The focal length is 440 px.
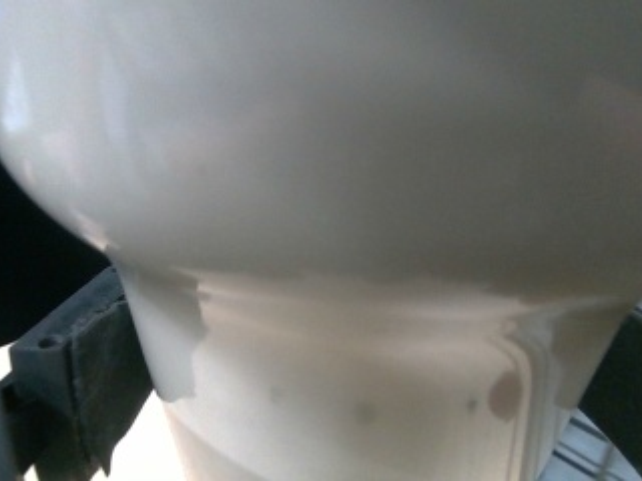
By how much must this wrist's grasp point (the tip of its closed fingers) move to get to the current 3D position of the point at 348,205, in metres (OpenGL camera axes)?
(-0.004, 0.010, 0.067)

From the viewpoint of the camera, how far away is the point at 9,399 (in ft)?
0.198

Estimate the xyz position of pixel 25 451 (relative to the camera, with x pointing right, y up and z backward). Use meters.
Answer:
(-0.042, -0.030, -0.060)

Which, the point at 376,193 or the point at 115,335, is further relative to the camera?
the point at 115,335

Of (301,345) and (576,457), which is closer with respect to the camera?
(301,345)

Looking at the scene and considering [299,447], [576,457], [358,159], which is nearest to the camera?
[358,159]

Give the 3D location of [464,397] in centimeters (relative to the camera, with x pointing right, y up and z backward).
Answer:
(2.0, -2.2, -6.1)

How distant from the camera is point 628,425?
0.236 feet

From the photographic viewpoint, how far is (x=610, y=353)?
0.073m

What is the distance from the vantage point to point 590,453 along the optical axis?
22.4 cm

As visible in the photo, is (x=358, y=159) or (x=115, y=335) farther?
(x=115, y=335)

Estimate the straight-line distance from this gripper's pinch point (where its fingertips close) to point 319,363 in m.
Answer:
0.056

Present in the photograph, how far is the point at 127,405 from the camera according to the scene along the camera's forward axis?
7.5cm

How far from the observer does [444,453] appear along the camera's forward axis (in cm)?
6.6

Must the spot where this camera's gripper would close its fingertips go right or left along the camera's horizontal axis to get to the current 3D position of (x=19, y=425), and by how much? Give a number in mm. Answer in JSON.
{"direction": "left", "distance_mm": 48}

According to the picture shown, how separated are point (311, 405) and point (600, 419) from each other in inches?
2.09

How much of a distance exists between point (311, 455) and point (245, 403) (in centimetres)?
1.3

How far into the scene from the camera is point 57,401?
62 mm

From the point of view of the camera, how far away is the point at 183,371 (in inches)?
2.59

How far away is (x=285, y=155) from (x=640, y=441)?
0.241ft

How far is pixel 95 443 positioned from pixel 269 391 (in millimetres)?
31

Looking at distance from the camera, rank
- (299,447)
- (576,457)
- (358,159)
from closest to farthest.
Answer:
(358,159)
(299,447)
(576,457)

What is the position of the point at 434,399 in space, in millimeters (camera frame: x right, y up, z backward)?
(16, -22, -60)

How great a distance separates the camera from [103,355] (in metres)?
0.068

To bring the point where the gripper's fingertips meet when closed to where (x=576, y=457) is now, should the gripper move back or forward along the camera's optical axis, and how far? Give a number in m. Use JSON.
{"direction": "forward", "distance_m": 0.111}

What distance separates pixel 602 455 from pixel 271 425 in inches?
9.22

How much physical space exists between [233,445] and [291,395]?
1.6 cm
